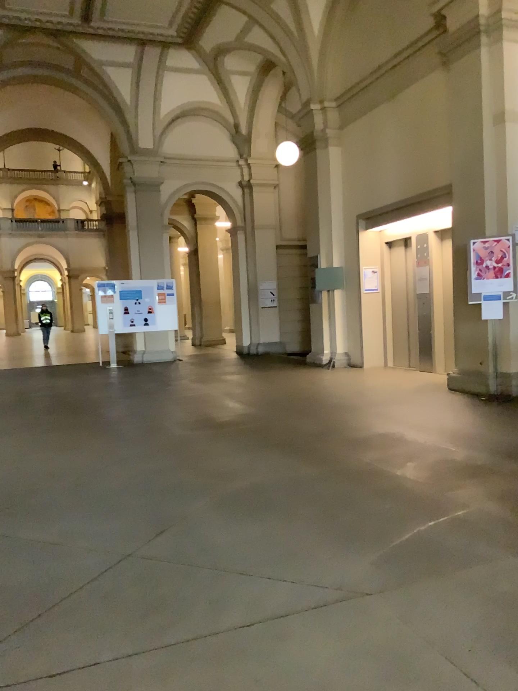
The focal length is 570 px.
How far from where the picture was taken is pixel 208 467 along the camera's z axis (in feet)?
13.6

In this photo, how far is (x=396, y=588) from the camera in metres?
2.25

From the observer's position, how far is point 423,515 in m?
2.98

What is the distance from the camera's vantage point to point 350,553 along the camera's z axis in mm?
2590

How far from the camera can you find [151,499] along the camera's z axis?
3.47 metres

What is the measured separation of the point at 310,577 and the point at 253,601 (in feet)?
0.96

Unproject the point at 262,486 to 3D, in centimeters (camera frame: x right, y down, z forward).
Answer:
(2, 94, 365)

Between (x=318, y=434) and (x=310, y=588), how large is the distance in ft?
8.79

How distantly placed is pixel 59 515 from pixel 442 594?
2.12 m

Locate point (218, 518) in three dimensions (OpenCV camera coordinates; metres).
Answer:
(-0.21, 0.98, 3.11)

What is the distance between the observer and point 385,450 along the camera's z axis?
14.1 ft

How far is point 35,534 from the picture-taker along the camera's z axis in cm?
298

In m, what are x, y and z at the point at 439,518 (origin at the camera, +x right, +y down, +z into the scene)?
(0.93, 0.92, 2.93)

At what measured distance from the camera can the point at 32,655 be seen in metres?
1.92

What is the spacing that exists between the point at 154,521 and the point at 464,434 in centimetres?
272

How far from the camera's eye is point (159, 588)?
7.68 ft
